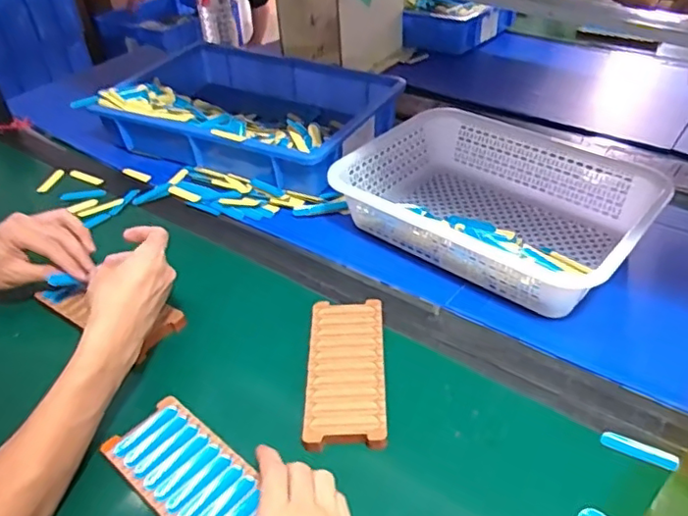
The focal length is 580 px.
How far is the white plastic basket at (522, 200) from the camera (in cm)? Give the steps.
Edge pixels: (372, 140), (626, 257)
Real span ≈ 35.6 cm
Apparent span = √((626 - 372)² + (257 - 140)²) = 280 px
Depth = focal length × real span / apparent span = 580 × 35.6 / 280 = 73.7 cm
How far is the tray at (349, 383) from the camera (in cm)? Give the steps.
Edge pixels: (340, 304), (344, 442)
Real span ≈ 13.8 cm
Apparent span = √((344 - 340)² + (442 - 304)²) = 138 px
Depth = focal length × real span / apparent span = 580 × 13.8 / 138 = 58.0 cm
